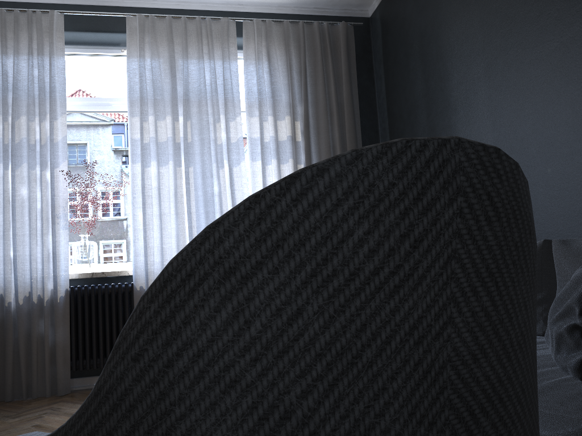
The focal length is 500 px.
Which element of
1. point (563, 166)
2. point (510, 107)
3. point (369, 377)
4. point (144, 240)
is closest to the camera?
point (369, 377)

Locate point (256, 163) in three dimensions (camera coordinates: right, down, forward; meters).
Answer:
(-0.27, -0.49, 3.92)

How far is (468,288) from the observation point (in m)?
0.40

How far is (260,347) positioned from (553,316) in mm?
1382

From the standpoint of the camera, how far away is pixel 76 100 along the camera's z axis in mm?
4060

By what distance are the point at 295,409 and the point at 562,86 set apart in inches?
93.8

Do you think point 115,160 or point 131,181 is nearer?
point 131,181

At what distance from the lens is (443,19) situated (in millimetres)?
3246

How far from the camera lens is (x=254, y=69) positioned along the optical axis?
402 centimetres

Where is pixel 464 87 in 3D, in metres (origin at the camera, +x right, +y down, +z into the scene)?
(1.04, -0.84, 3.04)

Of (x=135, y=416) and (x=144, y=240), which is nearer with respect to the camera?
(x=135, y=416)

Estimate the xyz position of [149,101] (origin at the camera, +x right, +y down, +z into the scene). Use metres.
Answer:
(-1.07, -0.95, 3.82)

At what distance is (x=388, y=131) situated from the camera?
4176mm

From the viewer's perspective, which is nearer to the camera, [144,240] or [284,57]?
[144,240]

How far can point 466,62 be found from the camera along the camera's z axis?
3.00 meters

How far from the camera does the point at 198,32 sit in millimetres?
3909

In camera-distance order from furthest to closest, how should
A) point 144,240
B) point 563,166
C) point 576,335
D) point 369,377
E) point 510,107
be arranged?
point 144,240
point 510,107
point 563,166
point 576,335
point 369,377

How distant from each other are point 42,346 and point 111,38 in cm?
243

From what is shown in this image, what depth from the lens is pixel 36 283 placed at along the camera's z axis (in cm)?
348

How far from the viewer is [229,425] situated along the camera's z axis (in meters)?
0.36

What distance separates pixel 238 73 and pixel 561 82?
9.12 ft

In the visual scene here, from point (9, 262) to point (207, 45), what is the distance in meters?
2.15

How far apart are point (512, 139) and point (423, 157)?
8.27 feet
